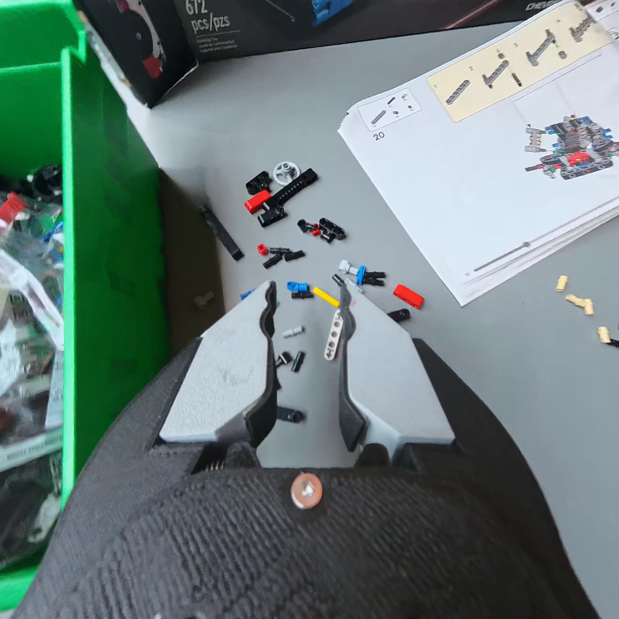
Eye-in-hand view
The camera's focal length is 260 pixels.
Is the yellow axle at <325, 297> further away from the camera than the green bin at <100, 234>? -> yes
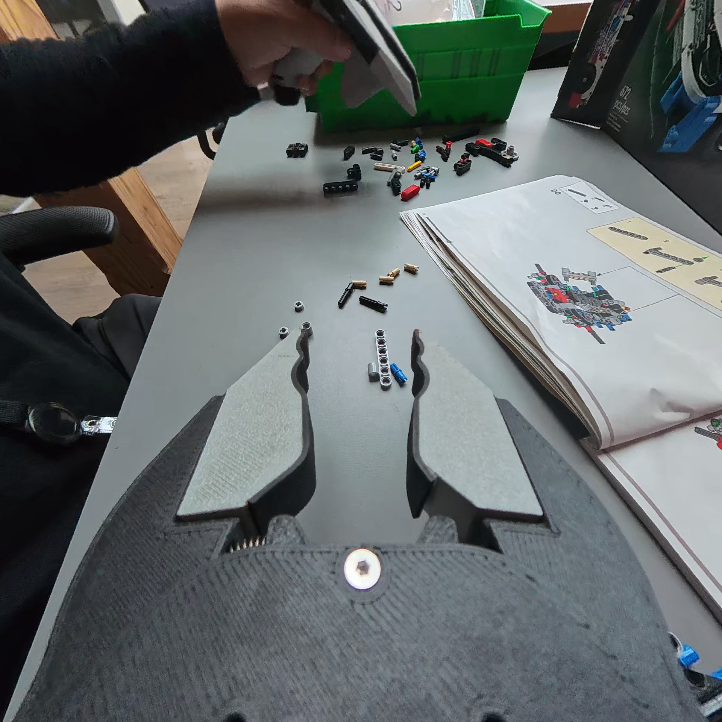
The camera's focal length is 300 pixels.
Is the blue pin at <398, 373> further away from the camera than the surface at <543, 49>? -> no
